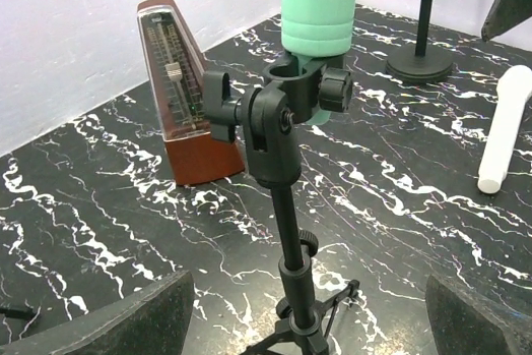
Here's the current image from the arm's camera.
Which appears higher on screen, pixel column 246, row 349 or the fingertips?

The fingertips are higher in the camera image.

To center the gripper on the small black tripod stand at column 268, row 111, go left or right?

From the hand's current position, the small black tripod stand at column 268, row 111 is to the left.

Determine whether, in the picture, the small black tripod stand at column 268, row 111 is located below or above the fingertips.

In the picture, the small black tripod stand at column 268, row 111 is above the fingertips.

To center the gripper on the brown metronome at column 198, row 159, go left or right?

From the hand's current position, the brown metronome at column 198, row 159 is to the left.

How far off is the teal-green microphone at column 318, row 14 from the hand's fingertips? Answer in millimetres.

Straight-line range from the fingertips to the teal-green microphone at column 318, row 14: 110mm.

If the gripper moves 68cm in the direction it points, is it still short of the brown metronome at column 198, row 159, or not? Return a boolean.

false

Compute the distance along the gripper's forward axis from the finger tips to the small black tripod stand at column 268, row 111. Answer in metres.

Along the gripper's pointing direction, the small black tripod stand at column 268, row 111 lies ahead of the fingertips by 0.045m.

